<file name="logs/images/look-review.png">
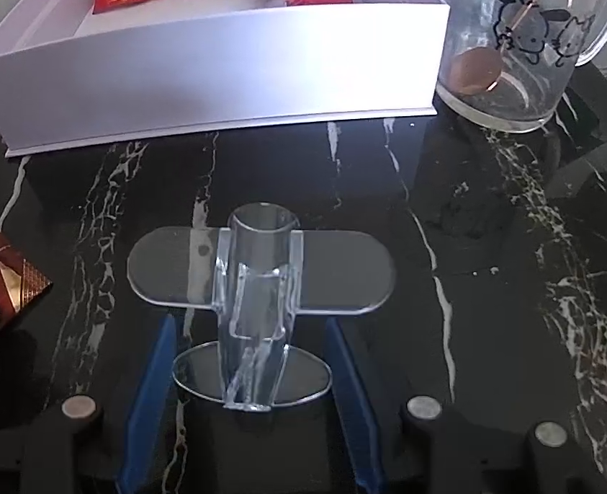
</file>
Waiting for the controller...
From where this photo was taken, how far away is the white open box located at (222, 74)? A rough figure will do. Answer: 18 centimeters.
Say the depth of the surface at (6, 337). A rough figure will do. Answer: 14 centimeters.
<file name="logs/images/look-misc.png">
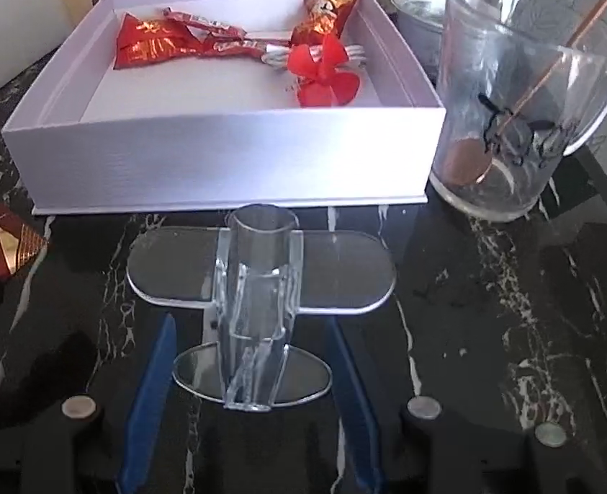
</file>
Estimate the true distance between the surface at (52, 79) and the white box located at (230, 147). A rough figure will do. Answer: 14 centimeters.
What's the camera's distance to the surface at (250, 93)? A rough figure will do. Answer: 30 centimeters.
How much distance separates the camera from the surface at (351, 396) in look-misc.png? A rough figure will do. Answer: 9 centimeters.
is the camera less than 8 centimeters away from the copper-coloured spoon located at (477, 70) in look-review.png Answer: No.
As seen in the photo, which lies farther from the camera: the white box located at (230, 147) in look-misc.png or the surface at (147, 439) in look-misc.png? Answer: The white box located at (230, 147) in look-misc.png.
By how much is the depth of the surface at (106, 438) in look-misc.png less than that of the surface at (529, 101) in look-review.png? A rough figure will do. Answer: 11 centimeters.
